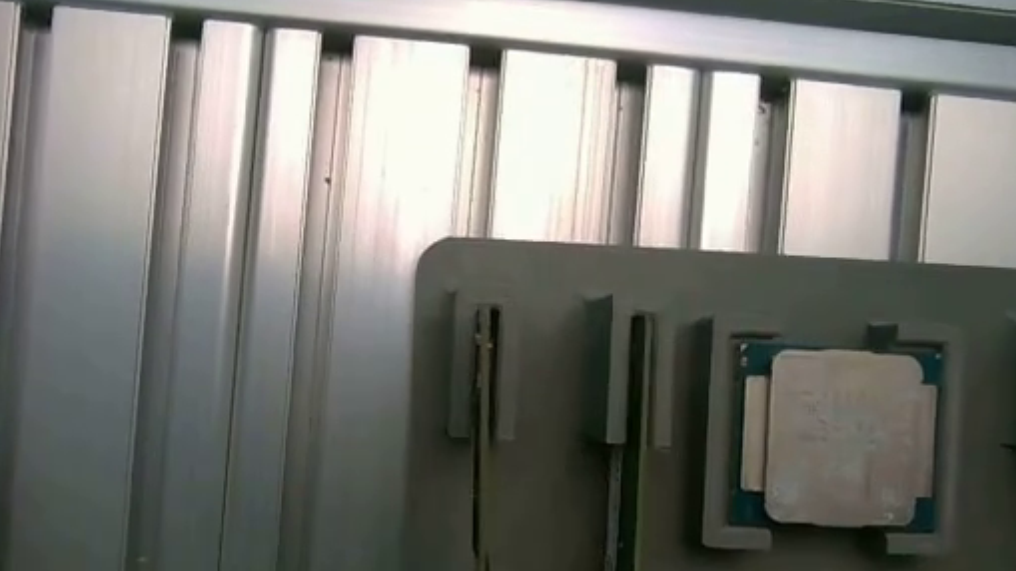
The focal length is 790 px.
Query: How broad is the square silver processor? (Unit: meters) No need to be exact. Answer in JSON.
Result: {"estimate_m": 0.05}
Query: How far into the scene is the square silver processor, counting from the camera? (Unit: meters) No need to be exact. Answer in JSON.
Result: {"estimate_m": 0.19}
